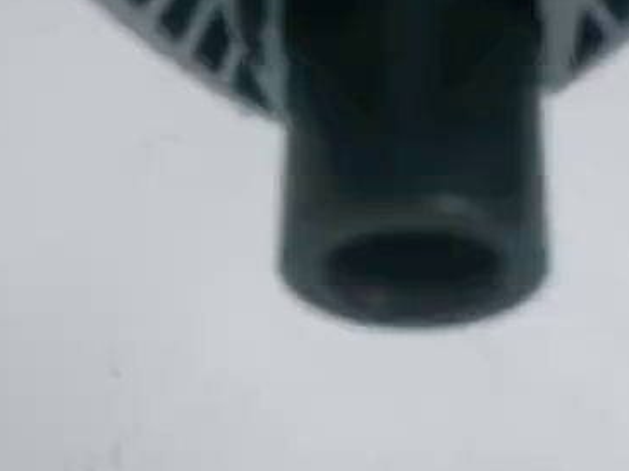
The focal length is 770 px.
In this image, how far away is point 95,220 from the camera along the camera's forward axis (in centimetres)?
20.3

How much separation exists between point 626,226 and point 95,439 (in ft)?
0.513

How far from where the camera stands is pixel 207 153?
19.8 centimetres

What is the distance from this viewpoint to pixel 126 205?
0.662 feet

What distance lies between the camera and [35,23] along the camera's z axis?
0.619 ft

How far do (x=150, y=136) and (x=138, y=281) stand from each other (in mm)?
39

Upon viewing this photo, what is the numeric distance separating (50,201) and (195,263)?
39 millimetres

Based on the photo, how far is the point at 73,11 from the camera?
0.618 ft

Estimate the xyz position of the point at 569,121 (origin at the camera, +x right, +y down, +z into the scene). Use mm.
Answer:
(65, -29, 195)

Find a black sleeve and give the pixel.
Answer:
(411, 222)

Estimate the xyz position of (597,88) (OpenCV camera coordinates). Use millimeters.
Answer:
(71, -37, 192)

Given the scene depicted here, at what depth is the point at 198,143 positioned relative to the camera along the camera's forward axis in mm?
197

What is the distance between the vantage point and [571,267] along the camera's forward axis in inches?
8.07

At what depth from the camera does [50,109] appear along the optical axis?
0.195 metres

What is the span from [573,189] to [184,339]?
111 mm
